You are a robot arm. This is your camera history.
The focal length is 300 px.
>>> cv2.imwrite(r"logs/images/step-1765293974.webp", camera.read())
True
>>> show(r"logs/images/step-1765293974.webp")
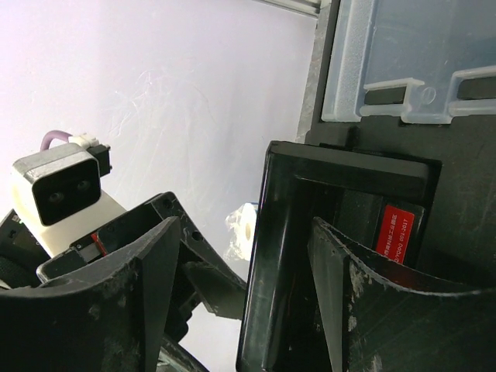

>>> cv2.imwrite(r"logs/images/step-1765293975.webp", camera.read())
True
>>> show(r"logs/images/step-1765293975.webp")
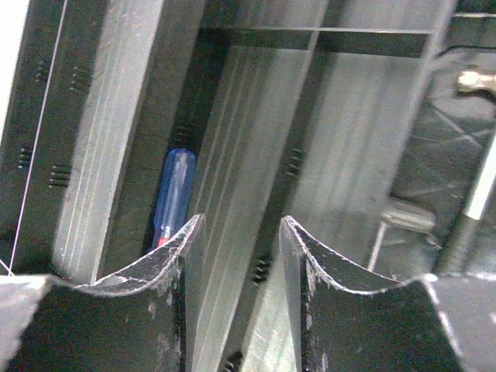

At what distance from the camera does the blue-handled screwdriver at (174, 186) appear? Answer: 0.214 m
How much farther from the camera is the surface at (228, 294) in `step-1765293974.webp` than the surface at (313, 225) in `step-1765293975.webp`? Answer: 0.032 m
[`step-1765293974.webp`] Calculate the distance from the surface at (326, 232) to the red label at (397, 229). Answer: 0.026 m
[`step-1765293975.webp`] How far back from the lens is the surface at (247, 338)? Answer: 0.192 m
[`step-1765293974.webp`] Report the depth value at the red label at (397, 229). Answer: 0.114 m
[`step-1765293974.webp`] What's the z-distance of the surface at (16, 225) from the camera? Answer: 0.226 m
